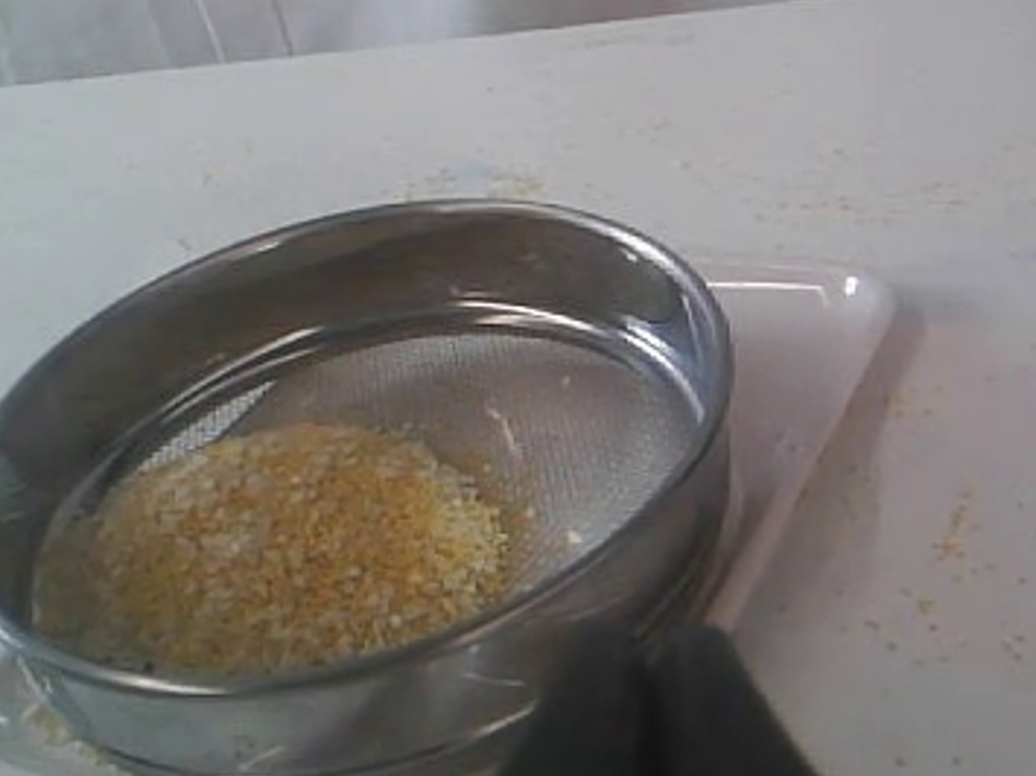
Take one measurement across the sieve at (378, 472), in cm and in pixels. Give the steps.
Actual size: about 19.7 cm
Edge pixels: (51, 705), (679, 260)
Apparent size = sqrt((679 - 51)^2 + (705 - 260)^2) = 770 px
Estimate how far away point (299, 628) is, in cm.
36.0
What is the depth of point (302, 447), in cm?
41.0
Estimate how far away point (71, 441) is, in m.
0.426
